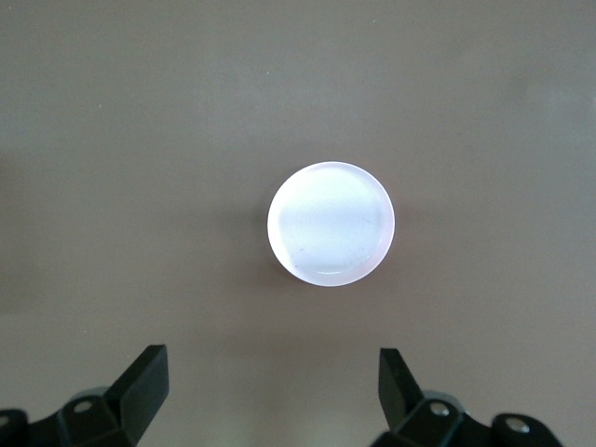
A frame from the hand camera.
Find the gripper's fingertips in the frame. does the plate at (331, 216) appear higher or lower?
The plate at (331, 216) is higher in the frame.

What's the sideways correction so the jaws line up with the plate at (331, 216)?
Should be 6.2 cm to the right.

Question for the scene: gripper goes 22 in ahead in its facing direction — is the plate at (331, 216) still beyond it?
no

